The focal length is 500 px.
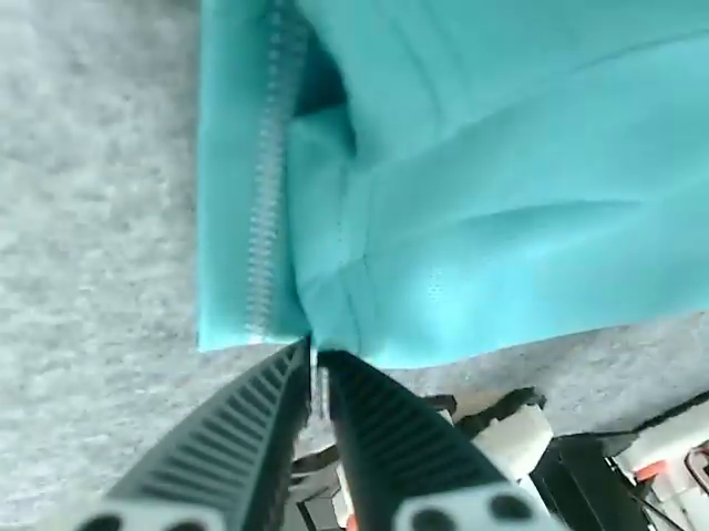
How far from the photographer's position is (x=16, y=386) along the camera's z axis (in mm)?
125

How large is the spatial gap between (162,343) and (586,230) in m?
0.117

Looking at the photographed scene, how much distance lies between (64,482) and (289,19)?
16.8 centimetres

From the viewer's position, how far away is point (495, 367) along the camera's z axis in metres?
0.195

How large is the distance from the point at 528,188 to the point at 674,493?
34.1cm

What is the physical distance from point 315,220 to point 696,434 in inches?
13.01

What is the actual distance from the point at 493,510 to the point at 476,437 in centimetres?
17.3

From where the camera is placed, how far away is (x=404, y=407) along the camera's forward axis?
0.101m

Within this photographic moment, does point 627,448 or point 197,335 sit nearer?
point 197,335

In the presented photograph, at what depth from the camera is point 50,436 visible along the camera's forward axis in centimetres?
14.6

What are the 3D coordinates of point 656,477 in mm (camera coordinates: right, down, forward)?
(212, 148, 351)

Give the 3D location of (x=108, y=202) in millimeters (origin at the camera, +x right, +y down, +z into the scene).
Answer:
(-46, -12, 95)

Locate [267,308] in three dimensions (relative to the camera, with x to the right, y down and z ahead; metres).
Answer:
(-0.021, 0.010, 0.121)

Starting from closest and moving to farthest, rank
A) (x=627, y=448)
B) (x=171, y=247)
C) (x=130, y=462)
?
(x=171, y=247) < (x=130, y=462) < (x=627, y=448)

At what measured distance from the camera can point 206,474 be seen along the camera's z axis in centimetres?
8.1

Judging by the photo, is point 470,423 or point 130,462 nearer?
point 130,462

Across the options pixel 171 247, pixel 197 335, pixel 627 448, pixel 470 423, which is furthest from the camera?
pixel 627 448

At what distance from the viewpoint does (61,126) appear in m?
0.082

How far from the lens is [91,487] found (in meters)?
0.175

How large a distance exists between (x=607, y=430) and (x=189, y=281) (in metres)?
0.296

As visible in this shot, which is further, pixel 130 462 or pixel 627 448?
pixel 627 448

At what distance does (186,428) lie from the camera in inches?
3.64

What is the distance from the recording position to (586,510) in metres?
0.280
